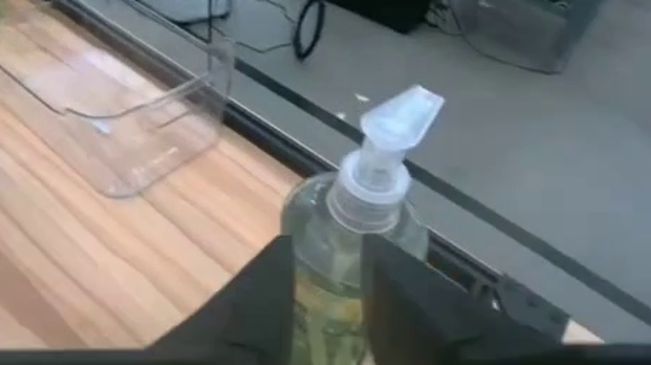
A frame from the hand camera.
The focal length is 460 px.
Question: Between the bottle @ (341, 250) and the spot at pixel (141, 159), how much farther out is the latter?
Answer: 27 centimeters.

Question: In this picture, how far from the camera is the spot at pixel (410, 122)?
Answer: 16 centimeters.

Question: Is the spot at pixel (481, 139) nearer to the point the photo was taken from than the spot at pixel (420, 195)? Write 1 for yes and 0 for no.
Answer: 0

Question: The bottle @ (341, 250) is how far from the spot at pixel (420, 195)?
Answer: 159 centimeters.

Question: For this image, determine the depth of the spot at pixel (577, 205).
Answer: 188 centimeters.

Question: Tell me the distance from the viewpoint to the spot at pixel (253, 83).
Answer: 202 centimeters.

